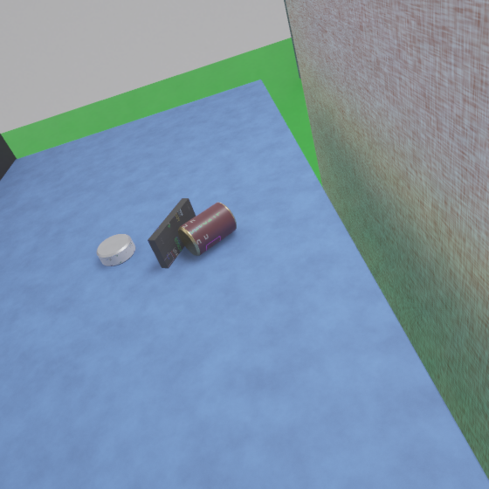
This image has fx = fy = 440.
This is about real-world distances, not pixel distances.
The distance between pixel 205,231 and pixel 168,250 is 3.7 in.
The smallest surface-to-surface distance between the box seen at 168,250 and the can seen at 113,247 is 4.0 in.
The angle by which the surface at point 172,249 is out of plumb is 0 degrees.
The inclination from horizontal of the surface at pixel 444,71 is 90 degrees.
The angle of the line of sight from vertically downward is 55 degrees.
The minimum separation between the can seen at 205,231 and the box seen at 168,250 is 0.3 in.
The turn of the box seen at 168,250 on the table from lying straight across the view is 67 degrees.
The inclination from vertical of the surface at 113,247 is 89 degrees.
